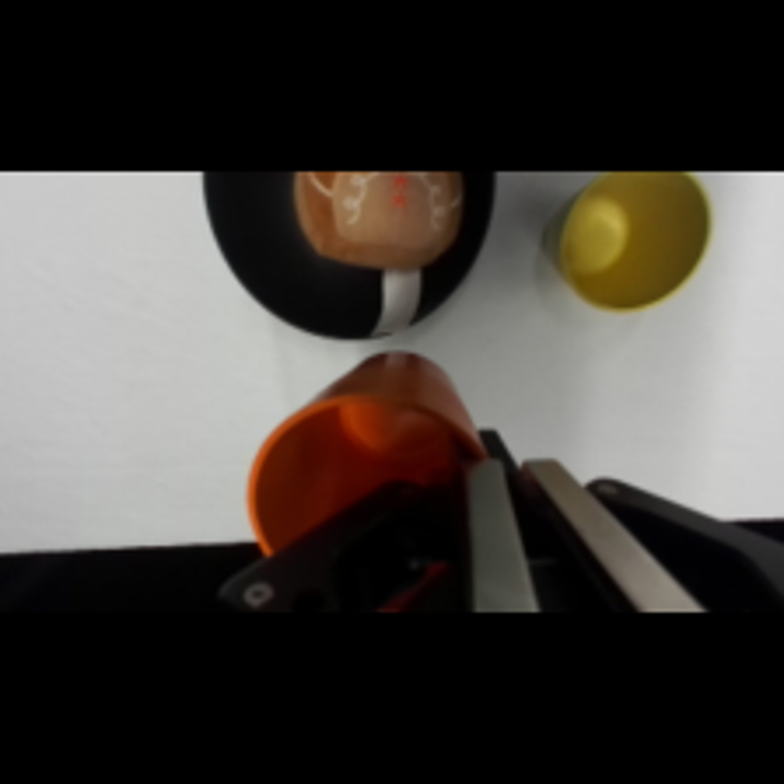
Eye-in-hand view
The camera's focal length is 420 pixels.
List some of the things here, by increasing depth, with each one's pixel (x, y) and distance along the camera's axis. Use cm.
1. brown toy: [355, 218], 23.5 cm
2. black plate: [253, 218], 28.5 cm
3. yellow cup: [631, 239], 29.6 cm

